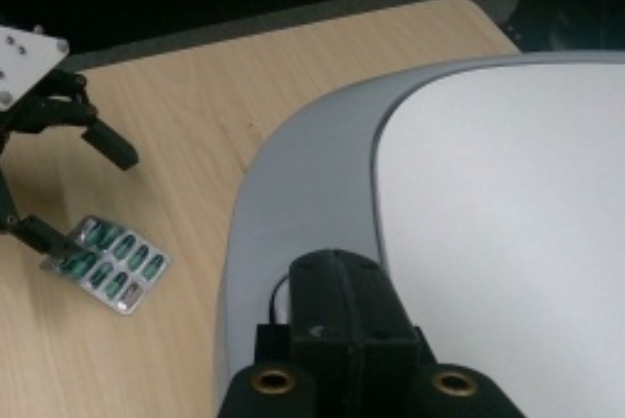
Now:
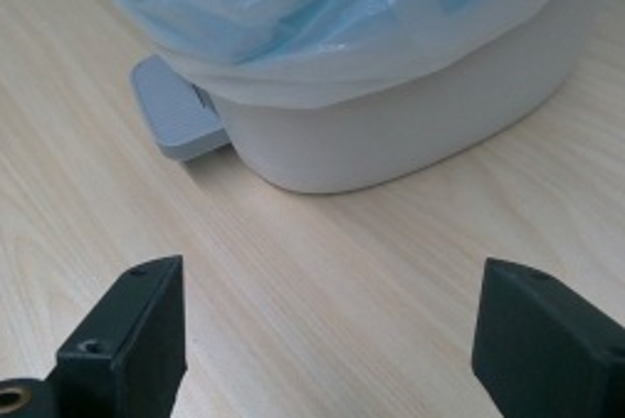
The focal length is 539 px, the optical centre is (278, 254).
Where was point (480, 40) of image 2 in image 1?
out of view
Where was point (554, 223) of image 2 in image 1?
out of view
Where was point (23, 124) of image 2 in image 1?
out of view
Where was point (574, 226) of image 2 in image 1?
out of view
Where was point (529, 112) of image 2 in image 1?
out of view
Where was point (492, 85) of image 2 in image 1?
out of view
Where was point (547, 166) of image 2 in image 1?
out of view
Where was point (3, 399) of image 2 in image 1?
on the gripper
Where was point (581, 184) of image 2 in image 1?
out of view
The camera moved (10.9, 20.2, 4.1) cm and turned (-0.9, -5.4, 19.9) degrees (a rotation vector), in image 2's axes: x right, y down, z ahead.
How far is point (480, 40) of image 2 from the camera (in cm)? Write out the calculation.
In image 1: out of view, so can't triangulate
Estimated depth ≈ 16.1 cm
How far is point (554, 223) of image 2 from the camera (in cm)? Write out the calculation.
In image 1: out of view, so can't triangulate
Estimated depth ≈ 21.9 cm
